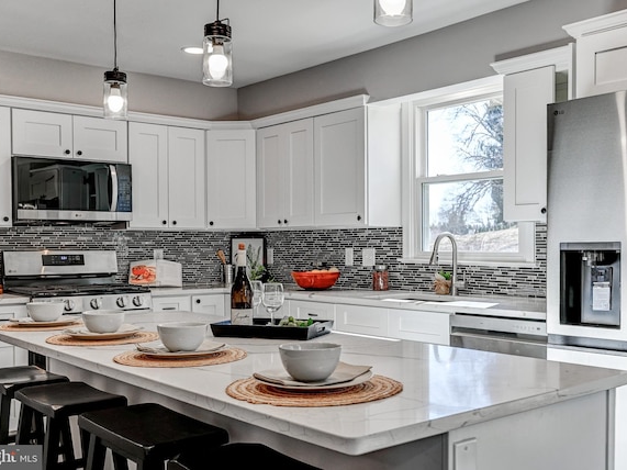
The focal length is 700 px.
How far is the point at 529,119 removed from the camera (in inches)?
146

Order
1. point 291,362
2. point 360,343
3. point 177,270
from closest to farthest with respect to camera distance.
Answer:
1. point 291,362
2. point 360,343
3. point 177,270

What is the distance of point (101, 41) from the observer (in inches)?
185

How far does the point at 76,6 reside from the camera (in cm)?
402

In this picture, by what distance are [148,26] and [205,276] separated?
7.63ft

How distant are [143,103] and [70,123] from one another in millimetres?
735

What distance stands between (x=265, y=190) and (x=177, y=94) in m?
1.09

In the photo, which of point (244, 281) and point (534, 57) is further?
point (534, 57)

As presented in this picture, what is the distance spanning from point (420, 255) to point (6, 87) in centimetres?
311

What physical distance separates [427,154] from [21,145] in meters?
2.79

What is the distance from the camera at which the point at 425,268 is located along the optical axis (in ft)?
15.7

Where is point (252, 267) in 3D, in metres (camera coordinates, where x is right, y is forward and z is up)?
(-0.50, 5.74, -0.26)

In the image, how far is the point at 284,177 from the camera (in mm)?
5458

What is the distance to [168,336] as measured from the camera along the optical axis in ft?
6.76

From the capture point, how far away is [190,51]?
4.94 m

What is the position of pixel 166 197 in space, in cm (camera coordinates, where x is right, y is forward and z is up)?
(-115, 552, 30)

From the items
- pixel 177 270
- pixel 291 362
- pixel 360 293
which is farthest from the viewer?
pixel 177 270

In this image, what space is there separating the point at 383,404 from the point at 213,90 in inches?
196

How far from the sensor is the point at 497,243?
4.38 metres

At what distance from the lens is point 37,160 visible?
482 centimetres

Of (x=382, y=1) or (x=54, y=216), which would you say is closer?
(x=382, y=1)

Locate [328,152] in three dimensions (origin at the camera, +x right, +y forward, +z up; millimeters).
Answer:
(110, 5050, 595)

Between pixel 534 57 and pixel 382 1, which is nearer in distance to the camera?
pixel 382 1
